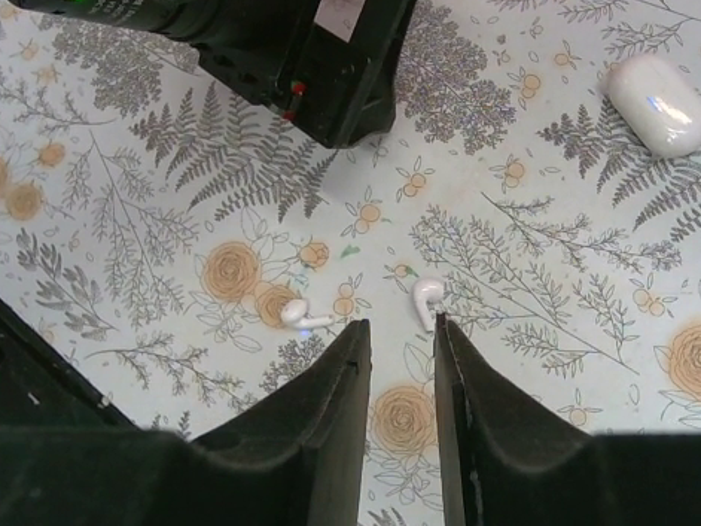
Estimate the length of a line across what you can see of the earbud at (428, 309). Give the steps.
Physical size ~ 3.2 cm
Opposite edges: (428, 277), (428, 331)
Apparent size = 331 - 277 = 54 px
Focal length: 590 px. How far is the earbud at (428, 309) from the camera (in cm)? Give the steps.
Distance = focal length * physical size / apparent size = 590 * 3.2 / 54 = 35.0 cm
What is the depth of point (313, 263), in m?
0.373
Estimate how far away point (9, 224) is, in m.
0.419
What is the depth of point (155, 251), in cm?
39.4
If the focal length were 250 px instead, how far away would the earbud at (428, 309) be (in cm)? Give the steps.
Distance = focal length * physical size / apparent size = 250 * 3.2 / 54 = 14.8 cm
